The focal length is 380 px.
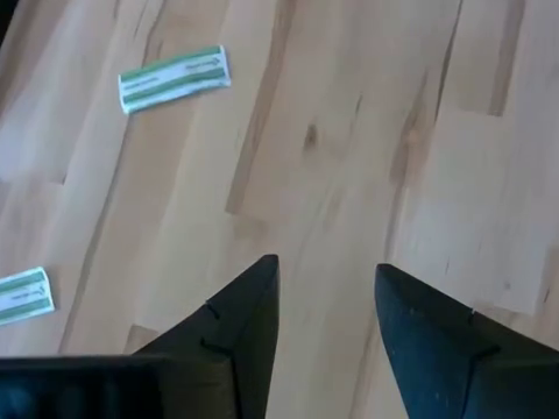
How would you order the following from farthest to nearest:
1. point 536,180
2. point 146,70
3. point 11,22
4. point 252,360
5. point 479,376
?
point 11,22, point 146,70, point 536,180, point 252,360, point 479,376

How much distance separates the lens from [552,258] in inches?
9.42

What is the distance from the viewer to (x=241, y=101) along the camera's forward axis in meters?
0.287

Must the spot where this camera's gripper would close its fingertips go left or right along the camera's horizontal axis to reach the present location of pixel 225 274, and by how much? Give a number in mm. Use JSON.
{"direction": "left", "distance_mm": 52}

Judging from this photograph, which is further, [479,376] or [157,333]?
[157,333]

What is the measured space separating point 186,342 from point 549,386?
5.1 centimetres

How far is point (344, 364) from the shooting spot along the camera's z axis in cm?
25.0

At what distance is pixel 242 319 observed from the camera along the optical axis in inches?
2.83

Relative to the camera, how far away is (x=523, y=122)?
25.4 centimetres

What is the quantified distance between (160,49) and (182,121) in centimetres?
6.5

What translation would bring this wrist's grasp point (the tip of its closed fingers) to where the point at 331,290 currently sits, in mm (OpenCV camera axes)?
(22, 36, 149)

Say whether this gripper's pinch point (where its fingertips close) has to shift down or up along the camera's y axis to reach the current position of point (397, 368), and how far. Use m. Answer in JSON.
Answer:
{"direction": "down", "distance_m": 0.018}

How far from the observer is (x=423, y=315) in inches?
2.91

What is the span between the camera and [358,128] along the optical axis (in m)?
0.271

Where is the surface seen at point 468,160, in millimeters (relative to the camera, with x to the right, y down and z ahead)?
(131, -34, 256)

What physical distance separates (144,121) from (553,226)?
30.2 centimetres

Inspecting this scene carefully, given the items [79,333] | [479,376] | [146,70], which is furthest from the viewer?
[146,70]

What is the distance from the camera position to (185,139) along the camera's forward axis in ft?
0.949

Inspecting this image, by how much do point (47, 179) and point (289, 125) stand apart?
0.642ft

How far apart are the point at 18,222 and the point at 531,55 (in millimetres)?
404

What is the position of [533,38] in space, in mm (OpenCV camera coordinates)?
(182, -122, 261)

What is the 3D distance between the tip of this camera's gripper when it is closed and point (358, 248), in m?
0.156

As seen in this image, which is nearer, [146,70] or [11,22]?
[146,70]

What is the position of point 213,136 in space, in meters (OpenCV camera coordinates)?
(-0.049, -0.055, 0.286)

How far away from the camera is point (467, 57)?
0.266 meters

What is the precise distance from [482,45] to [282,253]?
207mm

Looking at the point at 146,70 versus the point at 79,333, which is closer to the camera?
the point at 79,333
